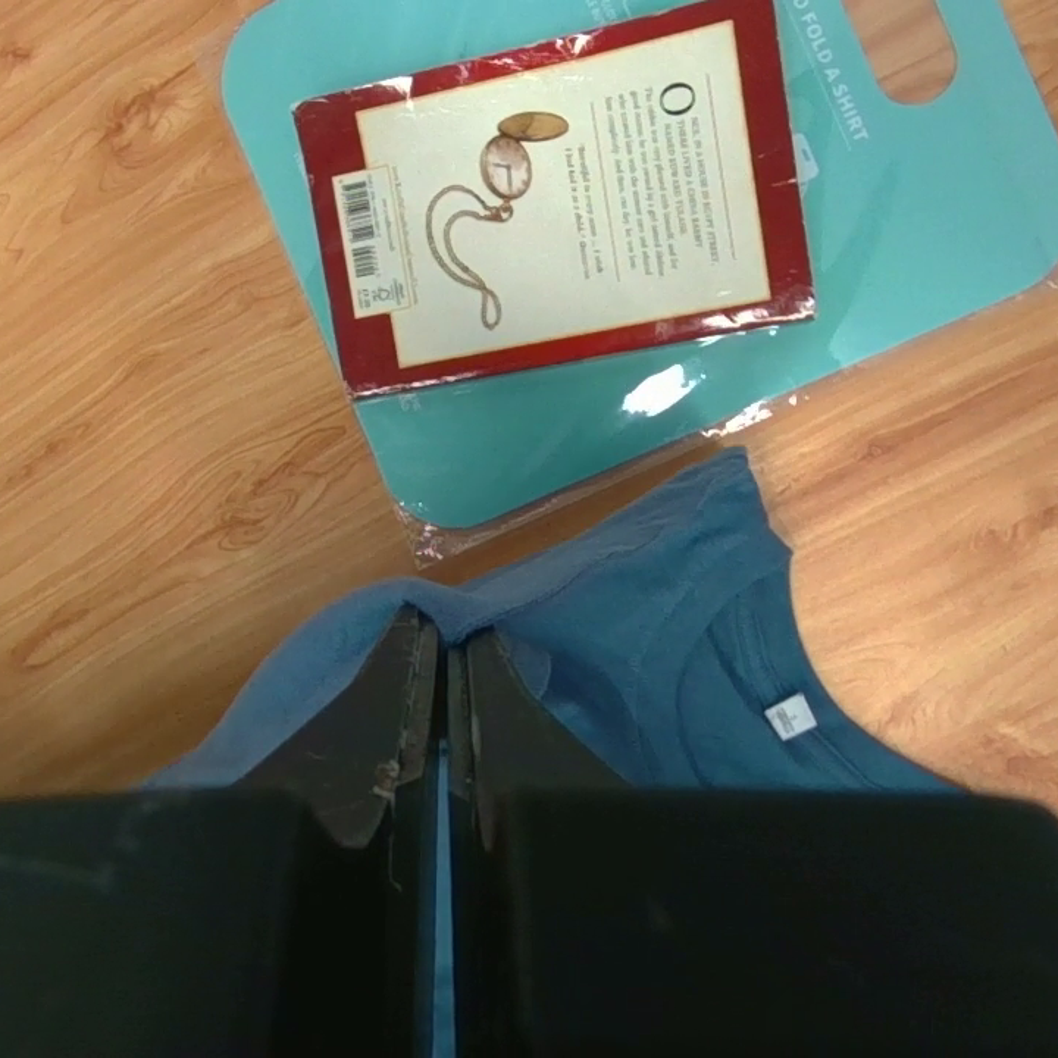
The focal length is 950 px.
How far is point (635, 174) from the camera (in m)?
0.383
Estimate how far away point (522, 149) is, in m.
0.390
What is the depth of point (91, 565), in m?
0.464
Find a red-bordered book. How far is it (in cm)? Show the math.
Location: (551, 188)
Edges: (321, 240), (793, 153)
Size in pixels = sqrt((793 - 321)^2 + (240 - 153)^2) = 480 px
Physical size ≈ 19.6 cm
Depth = focal length * physical size / size in pixels = 950 * 19.6 / 480 = 38.8 cm
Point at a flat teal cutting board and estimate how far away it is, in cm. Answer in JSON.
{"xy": [938, 244], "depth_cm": 37.7}
